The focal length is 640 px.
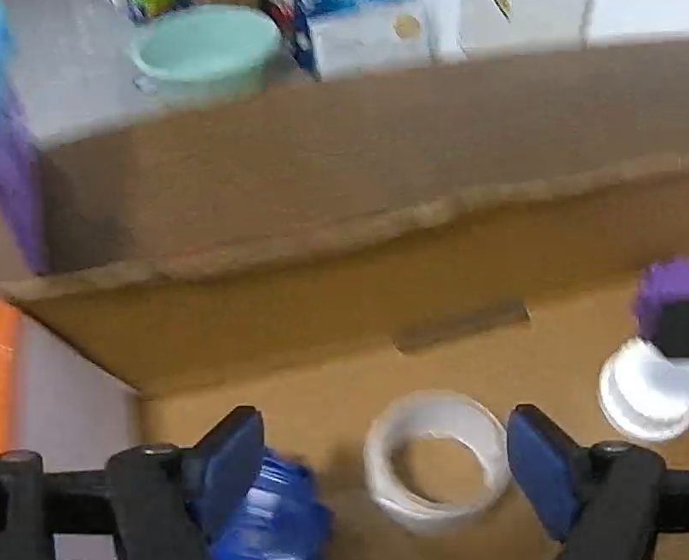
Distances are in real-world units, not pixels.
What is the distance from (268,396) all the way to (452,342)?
0.244 feet

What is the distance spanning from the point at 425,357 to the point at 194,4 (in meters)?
2.09

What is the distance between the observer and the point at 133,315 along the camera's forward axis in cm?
19.8

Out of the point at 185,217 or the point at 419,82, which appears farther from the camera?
the point at 419,82

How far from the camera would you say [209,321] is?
210 mm

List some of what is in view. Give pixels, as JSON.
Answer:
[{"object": "white ring-shaped tape roll", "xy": [438, 463]}]

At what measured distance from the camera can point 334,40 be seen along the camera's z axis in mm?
1430

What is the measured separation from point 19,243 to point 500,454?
21.0cm

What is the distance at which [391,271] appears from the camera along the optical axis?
0.22 meters

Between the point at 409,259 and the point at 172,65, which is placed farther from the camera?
the point at 172,65

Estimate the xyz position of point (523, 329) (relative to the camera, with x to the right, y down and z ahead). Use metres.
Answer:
(0.072, 0.020, 0.251)

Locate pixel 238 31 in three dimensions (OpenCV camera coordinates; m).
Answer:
(-0.306, -0.698, 1.692)

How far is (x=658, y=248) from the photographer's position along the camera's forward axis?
0.858 ft

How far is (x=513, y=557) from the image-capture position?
0.625ft

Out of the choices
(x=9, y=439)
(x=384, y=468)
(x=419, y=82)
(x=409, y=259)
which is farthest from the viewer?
(x=419, y=82)

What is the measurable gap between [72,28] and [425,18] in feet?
4.92

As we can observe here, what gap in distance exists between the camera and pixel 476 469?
8.39 inches

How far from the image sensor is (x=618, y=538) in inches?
2.79
